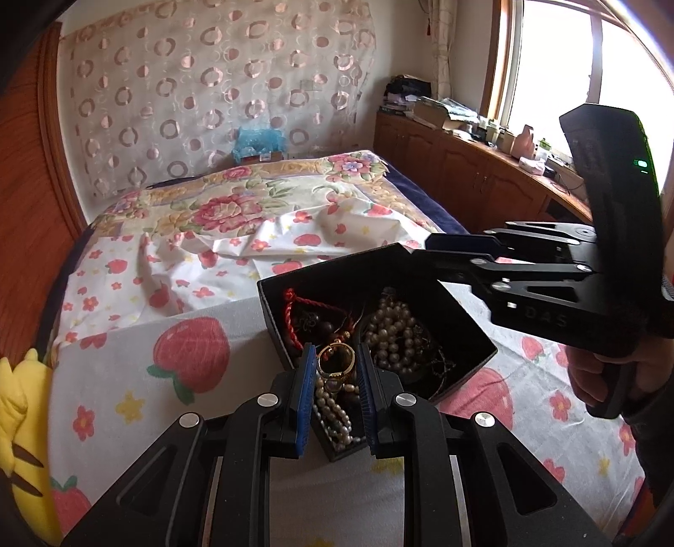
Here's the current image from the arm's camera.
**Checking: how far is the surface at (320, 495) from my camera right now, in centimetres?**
The camera is 12.8 centimetres from the surface at (320, 495).

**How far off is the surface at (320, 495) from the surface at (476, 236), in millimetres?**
My estimate is 199 millimetres.

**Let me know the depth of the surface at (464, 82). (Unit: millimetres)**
Depth: 1302 millimetres.

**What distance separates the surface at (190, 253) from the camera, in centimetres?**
About 62.4 centimetres.

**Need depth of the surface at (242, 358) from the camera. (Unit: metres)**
It's about 0.195 metres away.

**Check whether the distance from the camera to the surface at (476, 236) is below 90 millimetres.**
nope

